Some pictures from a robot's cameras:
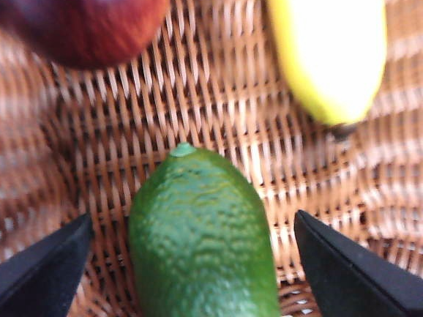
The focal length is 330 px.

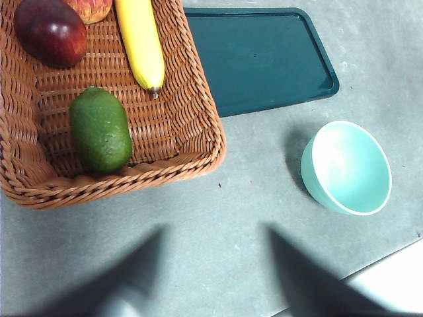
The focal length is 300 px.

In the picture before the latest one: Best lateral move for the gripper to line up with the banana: right.
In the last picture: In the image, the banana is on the left.
